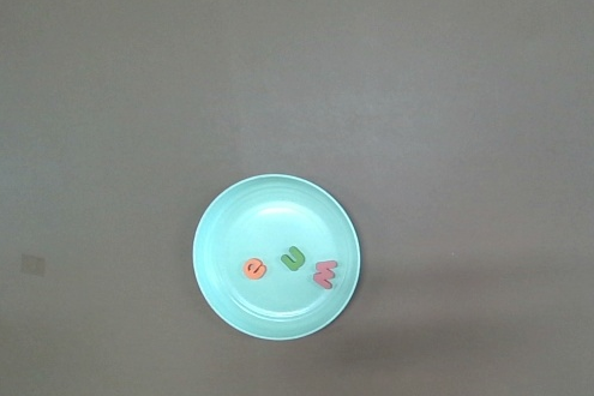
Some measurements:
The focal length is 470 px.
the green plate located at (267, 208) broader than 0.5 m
nope

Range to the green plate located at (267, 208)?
56.1 cm

